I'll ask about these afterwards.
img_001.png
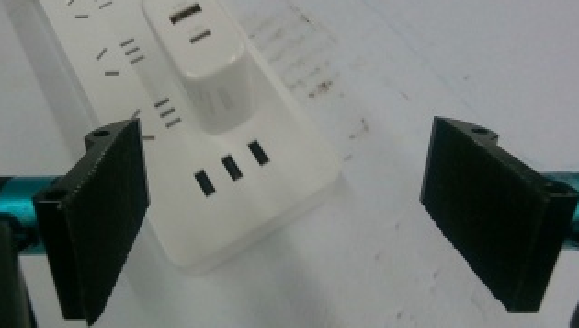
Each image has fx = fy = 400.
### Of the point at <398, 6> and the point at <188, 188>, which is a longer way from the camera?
The point at <398, 6>.

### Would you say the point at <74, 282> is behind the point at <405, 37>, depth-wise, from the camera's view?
No.

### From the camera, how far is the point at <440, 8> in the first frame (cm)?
Approx. 25.7 cm.

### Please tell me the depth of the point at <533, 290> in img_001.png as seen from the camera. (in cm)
Approx. 8.3 cm.

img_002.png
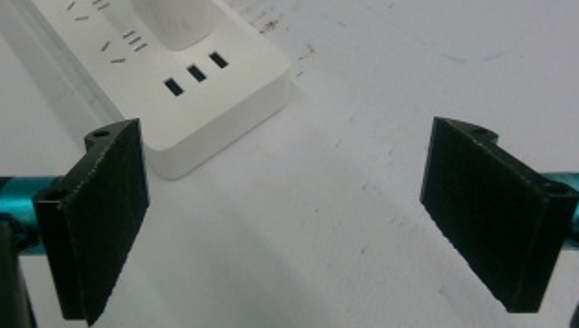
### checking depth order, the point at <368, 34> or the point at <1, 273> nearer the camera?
The point at <1, 273>.

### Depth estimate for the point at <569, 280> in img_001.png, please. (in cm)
Approx. 19.9 cm.

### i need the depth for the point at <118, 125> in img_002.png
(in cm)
Approx. 10.1 cm.

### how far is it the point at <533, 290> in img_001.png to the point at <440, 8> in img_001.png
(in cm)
Approx. 21.7 cm.

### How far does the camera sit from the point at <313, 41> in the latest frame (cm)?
Approx. 25.6 cm.

